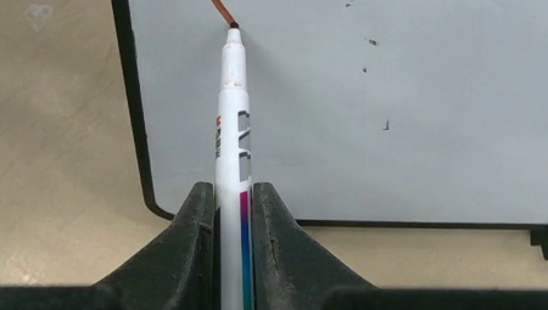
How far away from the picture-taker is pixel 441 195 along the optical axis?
27.6 cm

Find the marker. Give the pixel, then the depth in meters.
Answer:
(233, 119), 0.154 meters

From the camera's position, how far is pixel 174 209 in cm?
27.5

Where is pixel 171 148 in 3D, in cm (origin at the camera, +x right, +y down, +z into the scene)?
(-4.7, -0.3, 23.7)

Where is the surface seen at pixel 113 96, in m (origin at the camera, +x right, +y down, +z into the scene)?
(-0.093, -0.034, 0.301)

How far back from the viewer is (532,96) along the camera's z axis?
0.726 ft

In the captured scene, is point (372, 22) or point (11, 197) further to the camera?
point (11, 197)

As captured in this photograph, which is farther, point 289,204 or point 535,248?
point 535,248

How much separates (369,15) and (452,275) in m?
0.200

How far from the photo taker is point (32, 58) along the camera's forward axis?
0.295 metres

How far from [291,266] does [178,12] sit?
0.389 feet

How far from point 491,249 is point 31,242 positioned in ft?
0.891

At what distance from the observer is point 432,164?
0.255 meters

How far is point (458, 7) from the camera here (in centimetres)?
18.4

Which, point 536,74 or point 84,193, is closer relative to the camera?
point 536,74

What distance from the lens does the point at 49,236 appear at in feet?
0.961

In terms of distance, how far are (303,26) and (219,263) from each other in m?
0.118

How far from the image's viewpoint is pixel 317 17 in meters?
0.184
